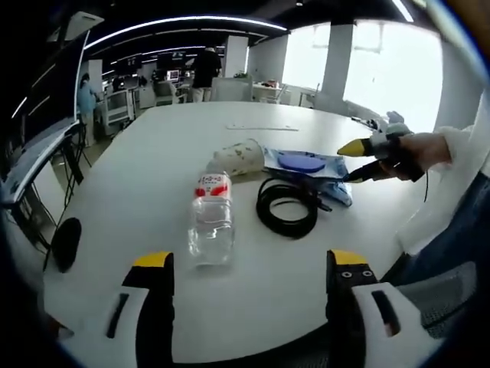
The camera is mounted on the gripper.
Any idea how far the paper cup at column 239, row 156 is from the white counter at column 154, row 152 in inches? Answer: 10.0 inches
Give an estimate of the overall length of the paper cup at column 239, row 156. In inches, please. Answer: 3.7 inches
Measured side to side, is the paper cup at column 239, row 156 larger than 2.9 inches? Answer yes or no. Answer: No
